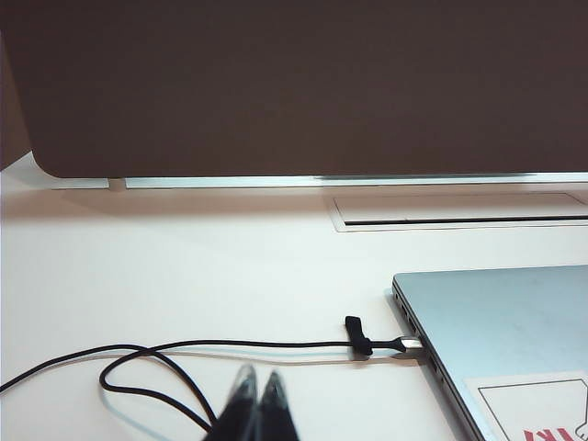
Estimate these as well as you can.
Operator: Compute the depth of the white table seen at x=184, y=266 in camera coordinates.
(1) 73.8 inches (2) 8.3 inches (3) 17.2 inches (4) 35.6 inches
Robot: 3
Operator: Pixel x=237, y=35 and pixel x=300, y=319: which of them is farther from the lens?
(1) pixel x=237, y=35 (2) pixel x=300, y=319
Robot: 1
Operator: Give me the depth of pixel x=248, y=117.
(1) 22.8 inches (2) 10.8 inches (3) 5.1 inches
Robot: 1
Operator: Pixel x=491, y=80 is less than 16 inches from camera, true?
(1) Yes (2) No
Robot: 2
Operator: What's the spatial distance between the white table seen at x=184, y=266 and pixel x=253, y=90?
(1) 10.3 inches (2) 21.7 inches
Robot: 1
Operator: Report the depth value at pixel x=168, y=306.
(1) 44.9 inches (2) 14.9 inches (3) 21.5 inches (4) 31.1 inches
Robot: 2
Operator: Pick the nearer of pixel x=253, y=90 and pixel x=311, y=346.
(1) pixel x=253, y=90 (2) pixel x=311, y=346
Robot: 2
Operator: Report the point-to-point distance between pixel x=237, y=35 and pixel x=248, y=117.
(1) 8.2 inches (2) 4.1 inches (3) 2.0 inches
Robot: 2
